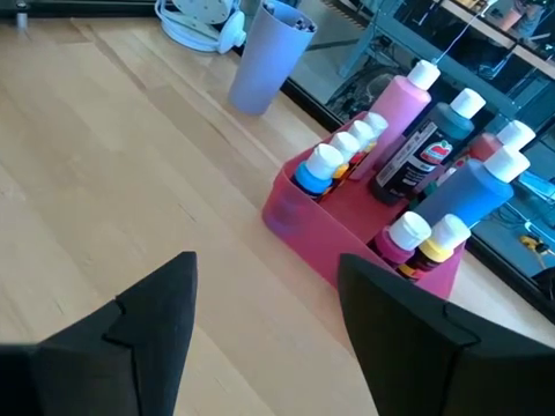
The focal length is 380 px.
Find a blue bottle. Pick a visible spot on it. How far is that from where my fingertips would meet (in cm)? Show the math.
Where the fingertips would meet: at (272, 269), depth ≈ 10.9 cm
Blue bottle: at (475, 191), depth ≈ 34.1 cm
Ahead = object depth − fingertip depth = 34.1 − 10.9 = 23.2 cm
Right of the fingertips ≈ 20.8 cm
Down from the fingertips ≈ -3.1 cm
Straight-line distance = √(ahead² + right² + down²) = √(23.2² + 20.8² + (-3.1)²) = 31.3 cm
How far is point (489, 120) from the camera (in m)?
2.505
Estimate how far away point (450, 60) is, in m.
2.641
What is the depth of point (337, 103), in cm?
212.5
